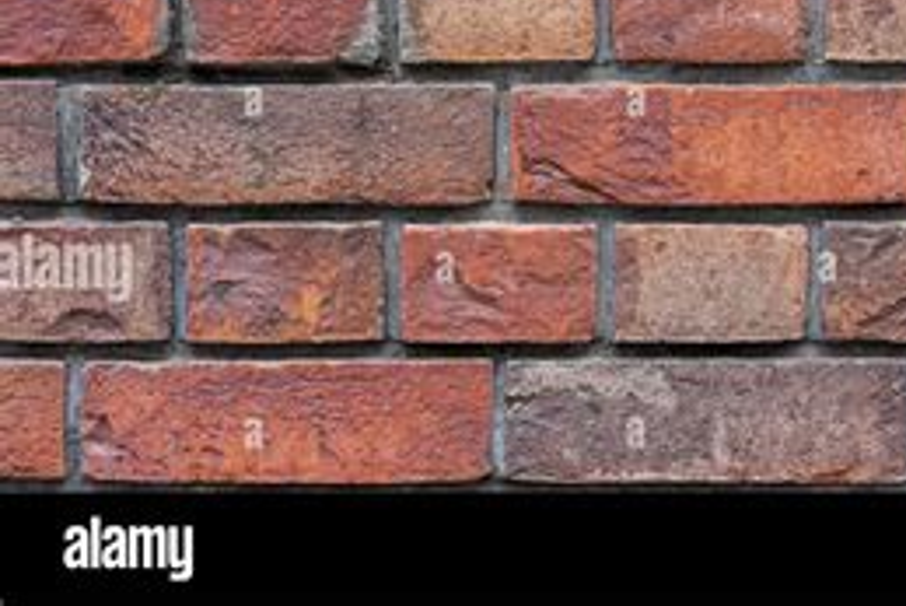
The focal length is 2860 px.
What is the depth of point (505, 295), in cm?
149.9
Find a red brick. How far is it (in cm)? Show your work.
Pixel: (288, 422)
Opposite edges: (82, 425), (487, 422)
Span in the image = √((487 - 82)² + (425 - 422)²) = 405 px
Physical span ≈ 21.4 cm
Depth = focal length × physical span / span in the image = 2860 × 21.4 / 405 = 151.1 cm
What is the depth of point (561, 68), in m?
1.500
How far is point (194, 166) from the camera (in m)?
1.503
